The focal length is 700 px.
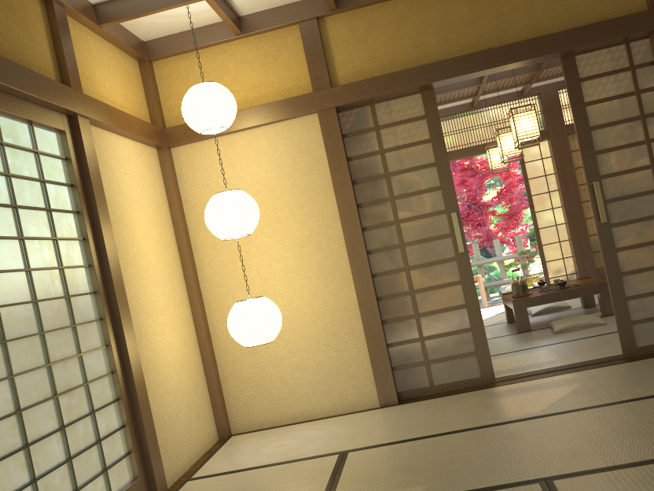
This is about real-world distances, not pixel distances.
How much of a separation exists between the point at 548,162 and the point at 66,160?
798 centimetres

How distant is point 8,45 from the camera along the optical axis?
137 inches

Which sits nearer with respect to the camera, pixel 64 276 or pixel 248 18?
pixel 64 276

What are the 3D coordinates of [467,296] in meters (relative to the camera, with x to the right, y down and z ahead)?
(1.05, 0.38, 5.17)

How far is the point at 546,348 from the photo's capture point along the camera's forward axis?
5955 mm

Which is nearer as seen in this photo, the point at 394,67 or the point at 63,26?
the point at 63,26

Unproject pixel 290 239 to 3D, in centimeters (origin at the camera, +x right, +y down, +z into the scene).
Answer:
(-27, -4, 523)

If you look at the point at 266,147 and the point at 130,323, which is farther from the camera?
the point at 266,147

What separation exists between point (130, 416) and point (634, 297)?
357cm

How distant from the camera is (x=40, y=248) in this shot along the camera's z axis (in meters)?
3.40

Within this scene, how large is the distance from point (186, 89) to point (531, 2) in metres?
2.60

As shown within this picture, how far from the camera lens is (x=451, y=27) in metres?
5.07

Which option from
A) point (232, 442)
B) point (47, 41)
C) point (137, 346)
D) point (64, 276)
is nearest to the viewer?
point (64, 276)

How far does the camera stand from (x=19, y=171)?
3367 mm

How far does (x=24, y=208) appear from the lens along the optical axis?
3.34 metres

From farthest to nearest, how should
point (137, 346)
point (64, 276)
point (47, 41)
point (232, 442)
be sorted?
point (232, 442) → point (137, 346) → point (47, 41) → point (64, 276)

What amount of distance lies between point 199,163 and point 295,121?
80 centimetres

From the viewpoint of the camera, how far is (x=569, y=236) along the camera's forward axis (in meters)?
10.1

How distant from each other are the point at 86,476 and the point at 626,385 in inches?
123

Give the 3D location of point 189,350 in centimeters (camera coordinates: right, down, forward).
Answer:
(-99, 76, 502)

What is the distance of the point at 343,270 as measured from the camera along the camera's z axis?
5175 mm

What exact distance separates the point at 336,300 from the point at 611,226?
6.81 ft

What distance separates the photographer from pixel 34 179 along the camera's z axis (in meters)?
3.47
